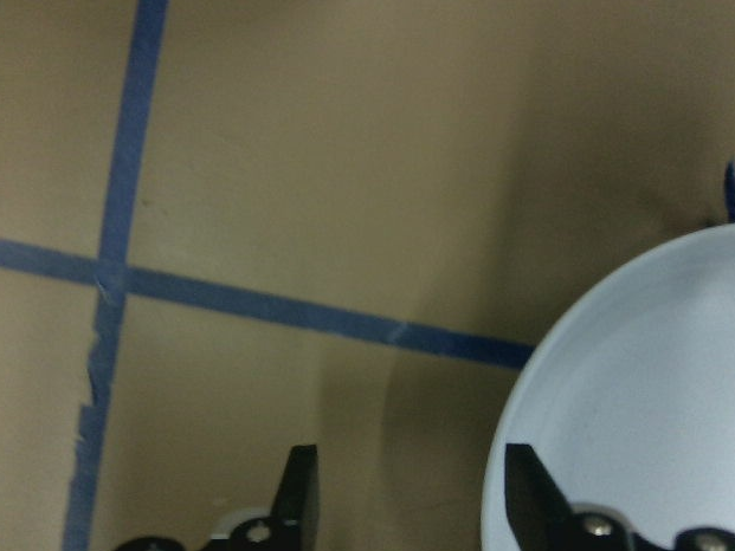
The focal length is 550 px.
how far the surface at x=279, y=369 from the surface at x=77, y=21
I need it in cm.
approximately 14.0 cm
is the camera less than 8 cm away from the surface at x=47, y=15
nope
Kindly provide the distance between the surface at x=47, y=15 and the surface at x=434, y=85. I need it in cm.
approximately 13.5 cm
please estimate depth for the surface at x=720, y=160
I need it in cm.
approximately 21.1 cm
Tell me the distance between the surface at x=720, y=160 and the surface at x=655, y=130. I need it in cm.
approximately 2.9 cm
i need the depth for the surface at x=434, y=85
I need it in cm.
approximately 20.0 cm
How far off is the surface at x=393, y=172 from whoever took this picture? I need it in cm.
approximately 20.1 cm
